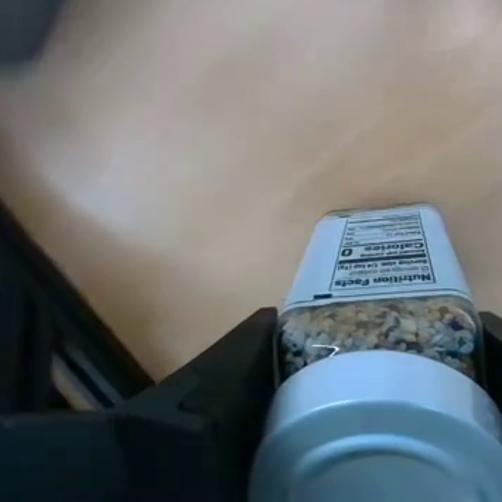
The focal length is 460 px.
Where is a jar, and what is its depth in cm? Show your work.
Pixel: (379, 297)
Edges: (292, 291), (468, 291)
Size in the image = 468 - 292 = 176 px
True size ~ 3.6 cm
Distance = focal length * true size / size in the image = 460 * 3.6 / 176 = 9.4 cm
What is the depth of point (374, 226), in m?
0.137
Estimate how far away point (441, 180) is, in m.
0.171
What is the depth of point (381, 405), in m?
0.064
